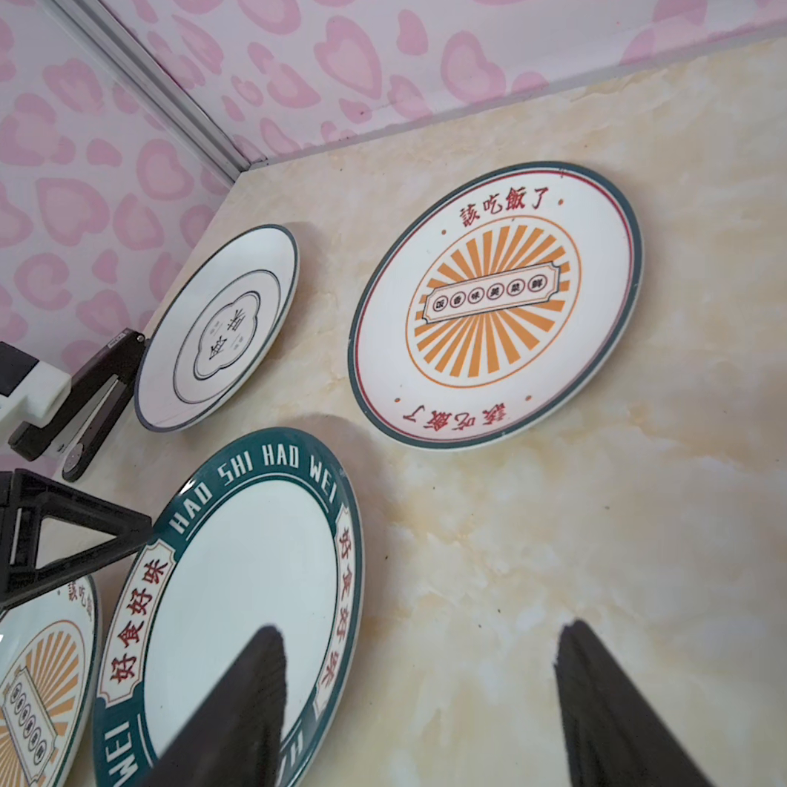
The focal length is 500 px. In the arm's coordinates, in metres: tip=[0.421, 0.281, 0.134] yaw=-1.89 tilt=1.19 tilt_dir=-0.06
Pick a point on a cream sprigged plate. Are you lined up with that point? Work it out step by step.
Cream sprigged plate: pixel (1, 745)
Going straight down, the gripper lands at: (599, 706)
Offset right in the image: about -0.418 m
Offset up in the image: about -0.001 m
Image right, in the arm's axes = (cos(yaw), sin(yaw)) = (cos(-1.89), sin(-1.89)) = (-0.314, -0.949)
Image up, in the arm's axes = (-sin(yaw), cos(yaw)) = (0.949, -0.314)
Move = offset right * image right + offset up * image up = -0.418 * (-0.314, -0.949) + (-0.001) * (0.949, -0.314) = (0.130, 0.397) m
Target = tip + move = (0.421, 0.281) + (0.130, 0.397) = (0.551, 0.678) m
Distance to move = sqrt(0.130^2 + 0.397^2) = 0.418 m
Lined up (within 0.02 m)? 0.418 >= 0.02, so no
